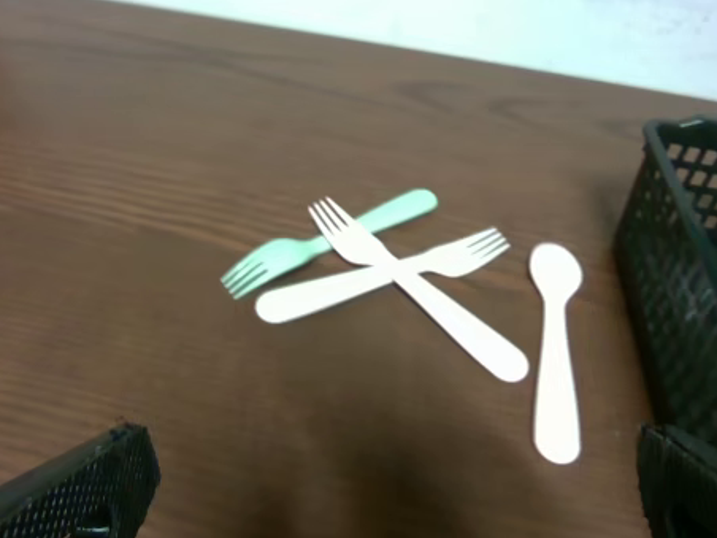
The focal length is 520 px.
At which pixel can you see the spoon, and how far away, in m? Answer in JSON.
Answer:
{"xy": [557, 356], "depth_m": 0.281}

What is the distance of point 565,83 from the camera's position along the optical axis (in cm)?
53.6

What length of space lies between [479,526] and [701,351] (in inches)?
4.96

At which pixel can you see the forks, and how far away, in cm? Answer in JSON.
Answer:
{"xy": [403, 278], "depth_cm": 30.7}

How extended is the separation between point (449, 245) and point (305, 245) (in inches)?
3.67

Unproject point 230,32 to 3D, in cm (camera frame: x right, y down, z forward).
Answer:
(-13.5, -25.0, 55.3)

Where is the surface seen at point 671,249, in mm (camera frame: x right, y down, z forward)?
(165, -10, 260)

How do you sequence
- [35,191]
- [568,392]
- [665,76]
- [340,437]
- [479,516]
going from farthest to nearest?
[665,76]
[35,191]
[568,392]
[340,437]
[479,516]

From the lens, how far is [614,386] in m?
0.271

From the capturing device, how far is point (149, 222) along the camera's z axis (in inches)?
13.20

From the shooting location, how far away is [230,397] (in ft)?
0.828

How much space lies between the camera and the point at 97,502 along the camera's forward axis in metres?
0.084

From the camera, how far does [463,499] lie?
0.737 feet

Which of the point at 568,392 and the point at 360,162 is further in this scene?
the point at 360,162

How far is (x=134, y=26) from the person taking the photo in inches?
21.44

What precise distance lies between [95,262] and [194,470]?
14.7 centimetres

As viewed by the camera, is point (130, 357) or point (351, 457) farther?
point (130, 357)

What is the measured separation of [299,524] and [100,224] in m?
0.224

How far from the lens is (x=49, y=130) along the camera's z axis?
0.398 metres
